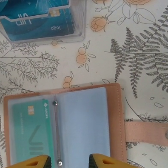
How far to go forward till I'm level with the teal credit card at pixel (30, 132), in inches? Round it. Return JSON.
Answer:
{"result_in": 4}
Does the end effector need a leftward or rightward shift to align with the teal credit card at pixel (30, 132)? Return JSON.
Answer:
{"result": "left"}
